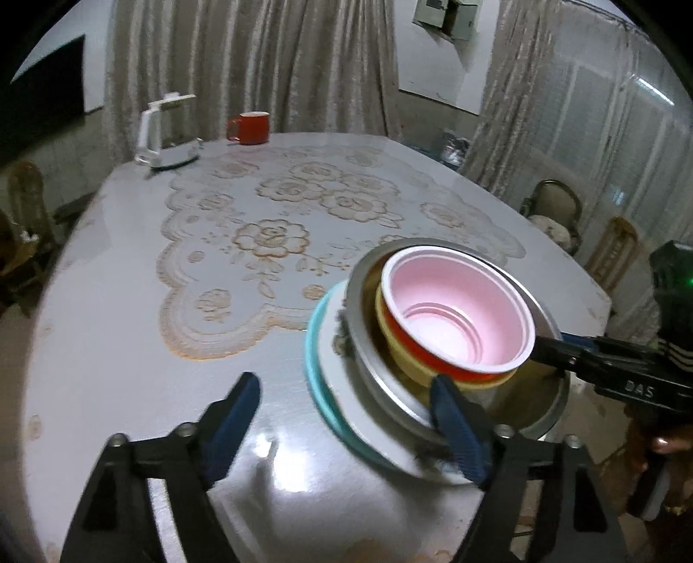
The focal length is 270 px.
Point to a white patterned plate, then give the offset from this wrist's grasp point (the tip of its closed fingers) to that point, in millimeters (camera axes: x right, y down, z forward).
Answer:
(347, 403), offset (2, 21, 10)

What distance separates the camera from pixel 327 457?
0.151m

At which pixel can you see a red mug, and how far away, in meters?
(251, 128), 0.556 meters

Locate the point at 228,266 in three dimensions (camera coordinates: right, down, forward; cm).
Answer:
(-12.0, -3.7, 25.8)

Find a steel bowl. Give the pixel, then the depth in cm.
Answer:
[373, 377], 12.2 cm

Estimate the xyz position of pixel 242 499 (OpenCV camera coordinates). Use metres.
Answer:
(-0.062, 0.120, 0.121)

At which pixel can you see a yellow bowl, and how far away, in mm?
[401, 351], 140 mm

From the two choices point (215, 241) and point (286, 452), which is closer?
point (286, 452)

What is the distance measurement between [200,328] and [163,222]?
218mm

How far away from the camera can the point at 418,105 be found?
6.539 ft

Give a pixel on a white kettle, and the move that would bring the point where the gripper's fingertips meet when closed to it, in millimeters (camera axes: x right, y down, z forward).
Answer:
[167, 130], offset (-385, -409, 262)

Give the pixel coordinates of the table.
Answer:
(108, 329)

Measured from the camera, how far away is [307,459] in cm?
14.8

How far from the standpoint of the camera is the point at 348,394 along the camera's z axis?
14.5 centimetres

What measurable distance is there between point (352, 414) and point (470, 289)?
141 millimetres

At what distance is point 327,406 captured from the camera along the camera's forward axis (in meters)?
0.167

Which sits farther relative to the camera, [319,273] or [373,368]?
[319,273]

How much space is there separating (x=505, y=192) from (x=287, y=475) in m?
2.748

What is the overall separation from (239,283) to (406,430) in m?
0.197

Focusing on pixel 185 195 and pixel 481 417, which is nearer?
pixel 481 417

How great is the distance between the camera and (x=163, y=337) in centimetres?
18.7

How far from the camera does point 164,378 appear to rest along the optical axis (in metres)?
0.164

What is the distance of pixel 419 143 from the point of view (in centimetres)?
232.1
